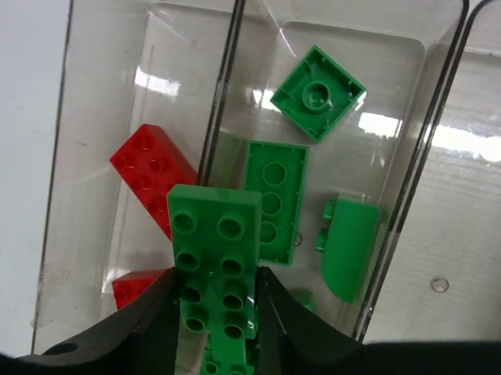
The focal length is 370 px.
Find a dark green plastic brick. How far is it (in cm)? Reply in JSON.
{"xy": [345, 243], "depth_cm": 17.1}
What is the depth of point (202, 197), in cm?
12.2
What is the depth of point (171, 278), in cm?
12.7
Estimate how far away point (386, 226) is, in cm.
19.1
